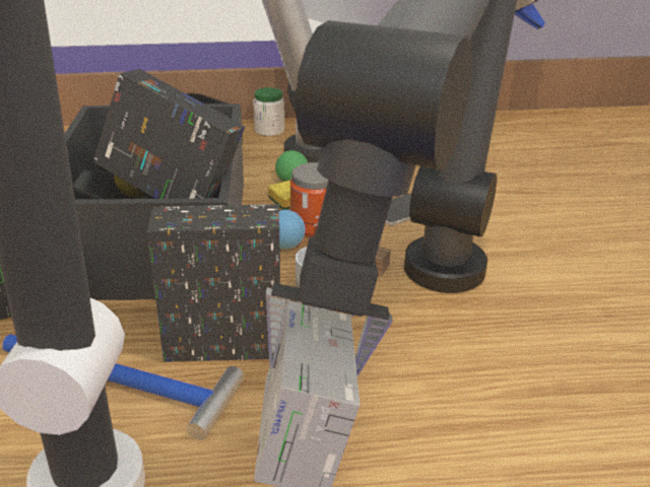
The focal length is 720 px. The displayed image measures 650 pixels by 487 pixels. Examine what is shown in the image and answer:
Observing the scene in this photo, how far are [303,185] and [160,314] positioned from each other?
39.1 cm

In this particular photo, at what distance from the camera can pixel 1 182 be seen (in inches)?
21.87

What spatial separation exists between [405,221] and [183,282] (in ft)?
1.76

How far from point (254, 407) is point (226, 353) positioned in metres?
0.10

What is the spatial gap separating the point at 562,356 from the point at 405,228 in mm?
392

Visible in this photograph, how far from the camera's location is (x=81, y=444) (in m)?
0.71

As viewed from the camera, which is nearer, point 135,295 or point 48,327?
point 48,327

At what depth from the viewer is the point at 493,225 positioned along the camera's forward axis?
132.2cm

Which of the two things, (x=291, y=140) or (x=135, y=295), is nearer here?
(x=135, y=295)

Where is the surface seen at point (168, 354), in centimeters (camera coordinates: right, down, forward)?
(-21.4, 15.2, 97.0)

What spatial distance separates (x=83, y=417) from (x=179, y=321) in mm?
288

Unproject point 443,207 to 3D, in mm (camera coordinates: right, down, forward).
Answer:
(175, -54, 1077)

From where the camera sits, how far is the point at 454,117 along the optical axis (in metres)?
0.56

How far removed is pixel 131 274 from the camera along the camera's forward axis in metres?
1.07

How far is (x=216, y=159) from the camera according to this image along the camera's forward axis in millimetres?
1031

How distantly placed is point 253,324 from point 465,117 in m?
0.42

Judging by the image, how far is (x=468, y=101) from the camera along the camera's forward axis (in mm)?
1036

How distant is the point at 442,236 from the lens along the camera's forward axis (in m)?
1.11

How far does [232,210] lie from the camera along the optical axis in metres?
0.92

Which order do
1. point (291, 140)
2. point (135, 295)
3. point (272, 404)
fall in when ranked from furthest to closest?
1. point (291, 140)
2. point (135, 295)
3. point (272, 404)

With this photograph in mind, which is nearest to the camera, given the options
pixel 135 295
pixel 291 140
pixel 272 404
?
pixel 272 404

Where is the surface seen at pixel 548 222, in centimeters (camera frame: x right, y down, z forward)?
(40.8, -3.8, 133.6)
